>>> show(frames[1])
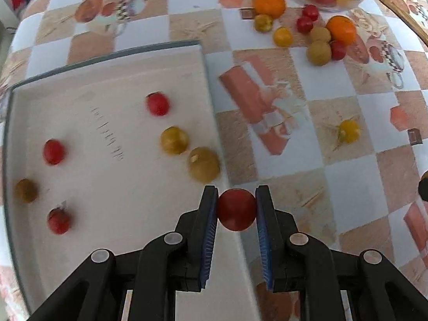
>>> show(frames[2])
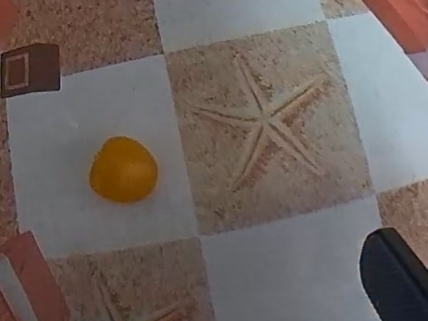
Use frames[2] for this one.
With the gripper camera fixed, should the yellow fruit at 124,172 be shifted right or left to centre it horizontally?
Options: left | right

right

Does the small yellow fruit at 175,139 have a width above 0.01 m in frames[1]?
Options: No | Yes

Yes

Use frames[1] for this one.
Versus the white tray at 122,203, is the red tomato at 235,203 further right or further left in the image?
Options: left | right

right

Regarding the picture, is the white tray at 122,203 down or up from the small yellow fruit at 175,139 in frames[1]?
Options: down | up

down

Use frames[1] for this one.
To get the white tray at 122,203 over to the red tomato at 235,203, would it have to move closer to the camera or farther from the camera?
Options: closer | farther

closer

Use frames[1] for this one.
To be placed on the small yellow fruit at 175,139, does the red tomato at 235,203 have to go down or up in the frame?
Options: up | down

up

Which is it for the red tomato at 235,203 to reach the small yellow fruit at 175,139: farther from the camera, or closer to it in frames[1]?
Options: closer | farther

farther

